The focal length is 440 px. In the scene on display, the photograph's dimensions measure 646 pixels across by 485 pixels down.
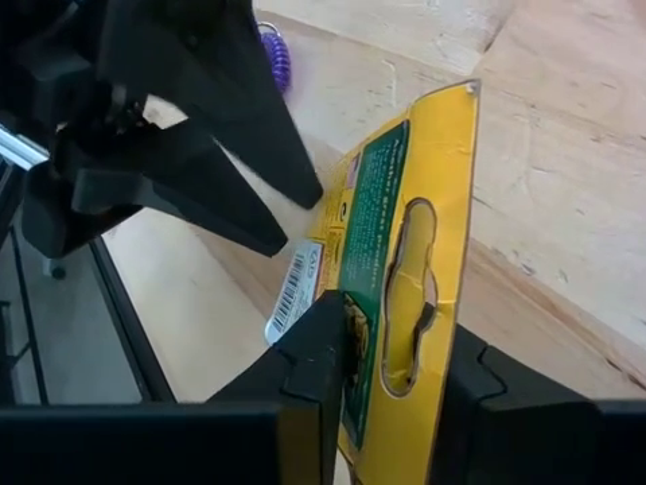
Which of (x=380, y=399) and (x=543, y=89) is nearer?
(x=380, y=399)

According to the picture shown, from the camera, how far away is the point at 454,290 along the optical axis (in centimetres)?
6.4

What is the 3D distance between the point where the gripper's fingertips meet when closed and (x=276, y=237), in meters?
0.07

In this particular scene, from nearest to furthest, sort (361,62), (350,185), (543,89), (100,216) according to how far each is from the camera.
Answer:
(350,185) → (543,89) → (361,62) → (100,216)

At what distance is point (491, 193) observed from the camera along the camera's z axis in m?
0.14

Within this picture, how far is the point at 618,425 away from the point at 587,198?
0.10m

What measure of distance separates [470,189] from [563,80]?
0.308ft

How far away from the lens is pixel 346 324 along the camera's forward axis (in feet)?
0.31

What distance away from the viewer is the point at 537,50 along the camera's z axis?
0.454ft

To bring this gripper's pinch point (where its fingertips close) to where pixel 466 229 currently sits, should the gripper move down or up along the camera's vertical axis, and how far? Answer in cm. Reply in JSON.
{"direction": "up", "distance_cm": 2.0}

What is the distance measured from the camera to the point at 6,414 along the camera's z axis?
0.04 m

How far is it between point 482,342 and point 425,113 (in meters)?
0.04

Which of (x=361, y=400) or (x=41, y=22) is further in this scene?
(x=41, y=22)

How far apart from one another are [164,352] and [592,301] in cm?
19.8

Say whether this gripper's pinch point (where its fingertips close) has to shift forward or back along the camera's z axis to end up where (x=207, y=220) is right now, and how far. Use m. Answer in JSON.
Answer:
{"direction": "forward", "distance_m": 0.056}

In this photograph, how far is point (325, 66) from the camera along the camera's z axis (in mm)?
205

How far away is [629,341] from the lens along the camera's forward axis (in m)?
0.10

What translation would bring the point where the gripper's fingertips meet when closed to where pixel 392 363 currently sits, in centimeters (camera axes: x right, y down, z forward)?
(-0.2, 0.2, -3.7)

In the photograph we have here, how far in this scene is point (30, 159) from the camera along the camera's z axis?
1.295 feet

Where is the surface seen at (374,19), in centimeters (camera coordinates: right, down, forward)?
(2.3, -9.8, 19.1)

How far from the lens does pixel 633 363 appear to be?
103 millimetres

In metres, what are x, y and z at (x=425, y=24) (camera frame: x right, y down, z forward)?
(0.041, -0.086, 0.172)

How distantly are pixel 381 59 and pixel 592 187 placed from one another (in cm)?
10.2

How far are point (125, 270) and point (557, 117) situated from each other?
0.26 meters

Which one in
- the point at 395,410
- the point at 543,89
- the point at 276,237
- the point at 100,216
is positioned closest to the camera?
the point at 395,410

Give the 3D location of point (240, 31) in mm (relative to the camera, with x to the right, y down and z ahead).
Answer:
(-28, -70, 146)

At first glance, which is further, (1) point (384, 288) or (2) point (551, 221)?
(2) point (551, 221)
